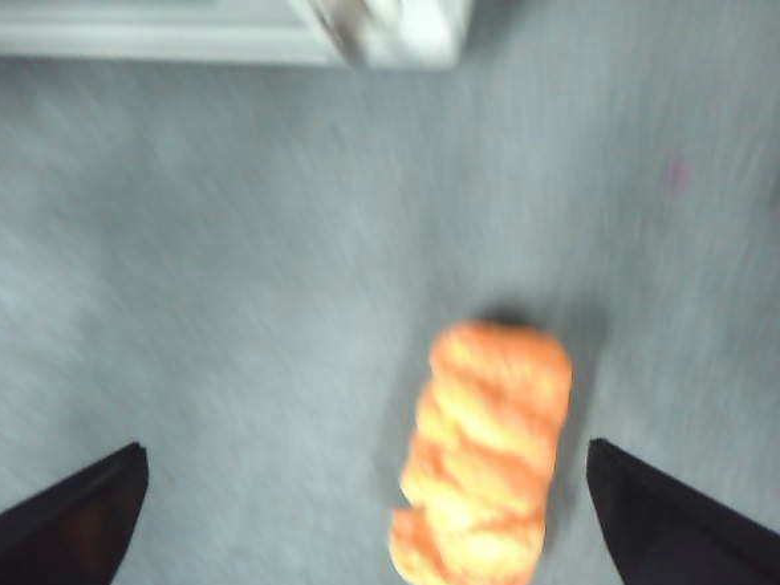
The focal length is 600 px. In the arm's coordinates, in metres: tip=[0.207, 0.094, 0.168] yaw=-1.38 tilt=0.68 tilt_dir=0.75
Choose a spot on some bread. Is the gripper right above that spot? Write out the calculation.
Bread: at (482, 464)
Going straight down, the gripper lands at: (485, 448)
Offset right in the image ~ -0.001 m
Offset up in the image ~ -0.006 m
Image right, in the arm's axes = (cos(yaw), sin(yaw)) = (cos(-1.38), sin(-1.38)) = (0.190, -0.982)
Image up, in the arm's axes = (-sin(yaw), cos(yaw)) = (0.982, 0.190)
Move = offset right * image right + offset up * image up = -0.001 * (0.190, -0.982) + (-0.006) * (0.982, 0.190) = (-0.006, 0.000) m
New position = tip + move = (0.207, 0.094) + (-0.006, 0.000) = (0.201, 0.094) m
Length of the move = sqrt((-0.006)**2 + 0.000**2) = 0.006 m
Lined up (within 0.02 m)? 0.006 < 0.02, so yes
